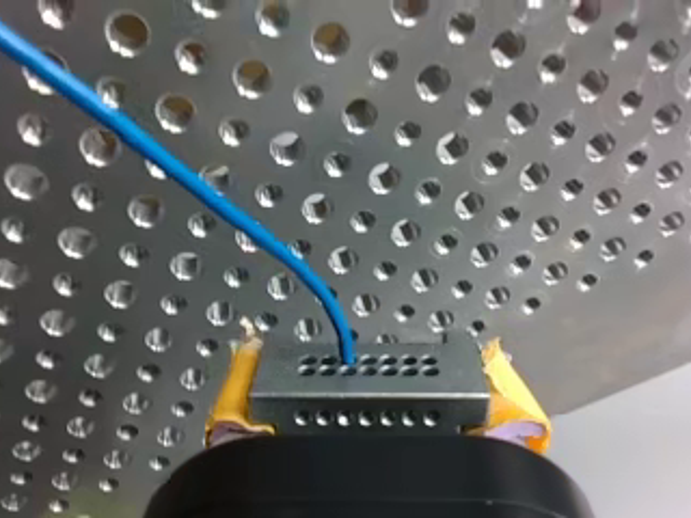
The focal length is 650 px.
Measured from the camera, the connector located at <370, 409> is 110 mm away.
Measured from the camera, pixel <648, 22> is 168 mm away.
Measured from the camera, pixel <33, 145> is 155 mm away.
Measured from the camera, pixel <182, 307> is 193 mm away.
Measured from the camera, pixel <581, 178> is 193 mm away.
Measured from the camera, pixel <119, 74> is 149 mm away.
